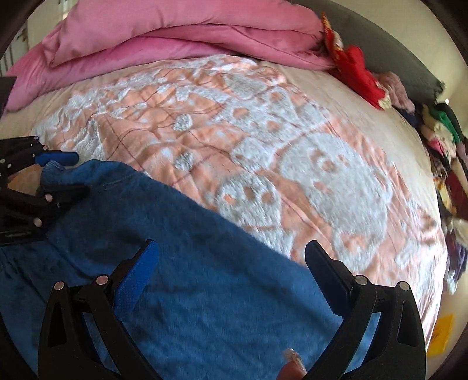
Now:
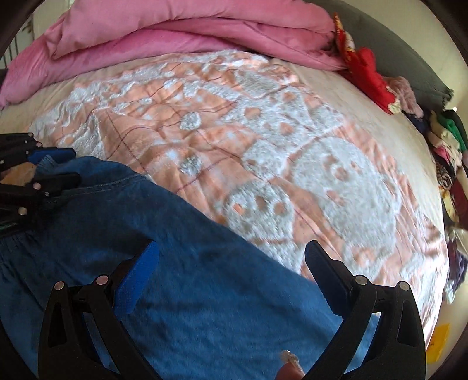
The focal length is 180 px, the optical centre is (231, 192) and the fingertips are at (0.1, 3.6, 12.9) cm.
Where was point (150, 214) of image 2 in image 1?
[148, 205]
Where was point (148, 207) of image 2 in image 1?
[147, 199]
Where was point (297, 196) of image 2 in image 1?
[283, 186]
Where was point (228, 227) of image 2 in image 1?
[220, 215]
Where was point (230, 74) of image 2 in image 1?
[220, 78]
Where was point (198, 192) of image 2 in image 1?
[191, 185]
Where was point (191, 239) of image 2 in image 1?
[185, 225]
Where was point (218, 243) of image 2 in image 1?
[211, 228]
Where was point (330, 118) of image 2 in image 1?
[316, 115]
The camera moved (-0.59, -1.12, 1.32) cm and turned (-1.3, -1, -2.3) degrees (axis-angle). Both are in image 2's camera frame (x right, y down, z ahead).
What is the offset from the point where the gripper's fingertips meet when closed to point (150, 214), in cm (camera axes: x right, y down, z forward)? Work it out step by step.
Match in image 1: (148, 205)
Lens distortion: too large to triangulate
Depth ≈ 11.0 cm
Right of the camera ≈ -5.4 cm
Down from the camera ≈ 1.5 cm
From the fingertips = (right, down, depth) - fingertips = (-5.4, 1.5, 11.0) - (0.1, 3.6, 12.9) = (-5.5, -2.1, -1.9) cm
Between the fingers? no
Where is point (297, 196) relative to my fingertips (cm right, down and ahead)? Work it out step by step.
Match in image 1: (283, 186)
Lens distortion: small
Corrected for the turn = (283, 186) rotated by (1.3, 1, 2.3) degrees = (287, 184)
Disparity in y = 184 - 196 = -12 px
Pixels from centre = 184 - 192 = -8 px
Depth = (focal length · move down - pixels from centre · move ahead) / disparity = (180 · (-1.12) - (-8) · 1.32) / (-12) = (-201.6 - (-10.56)) / (-12) = -191.04 / (-12) = 15.9 cm
Right of the camera ≈ 6.1 cm
Down from the camera ≈ 0.4 cm
From the fingertips = (right, down, depth) - fingertips = (6.1, 0.4, 15.9) - (0.1, 3.6, 12.9) = (6.0, -3.2, 3.0) cm
Between the fingers? no
